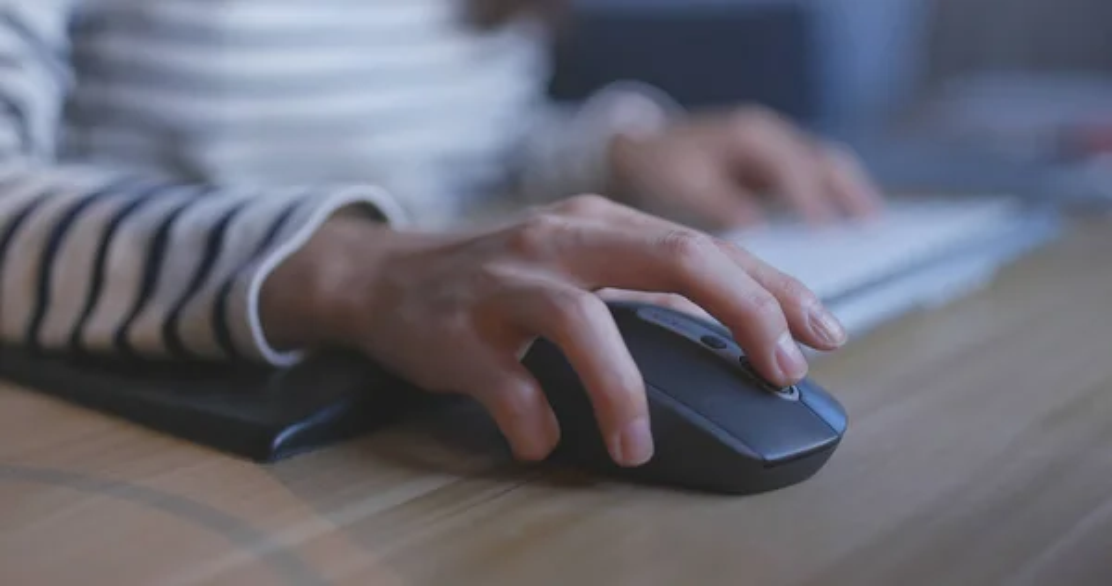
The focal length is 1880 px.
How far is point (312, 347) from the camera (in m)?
0.591
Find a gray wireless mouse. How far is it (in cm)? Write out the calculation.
Pixel: (697, 410)
Opposite edges: (523, 362), (838, 444)
Size in pixels = √((838 - 523)² + (444 - 362)²) = 325 px
True size ≈ 8.8 cm
Depth = focal length · true size / size in pixels = 1880 · 8.8 / 325 = 50.9 cm
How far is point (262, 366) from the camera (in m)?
0.586
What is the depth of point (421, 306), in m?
0.546
